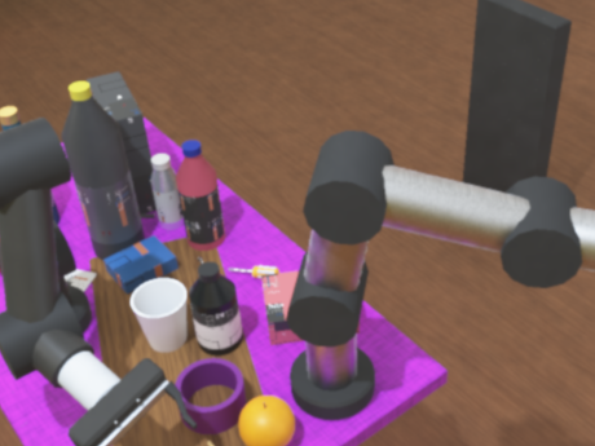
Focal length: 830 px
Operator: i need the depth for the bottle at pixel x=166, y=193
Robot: 1.41 m
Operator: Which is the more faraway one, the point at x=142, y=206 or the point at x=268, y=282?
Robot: the point at x=142, y=206
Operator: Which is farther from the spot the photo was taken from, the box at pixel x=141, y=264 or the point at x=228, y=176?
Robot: the point at x=228, y=176
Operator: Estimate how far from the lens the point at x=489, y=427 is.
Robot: 2.04 m
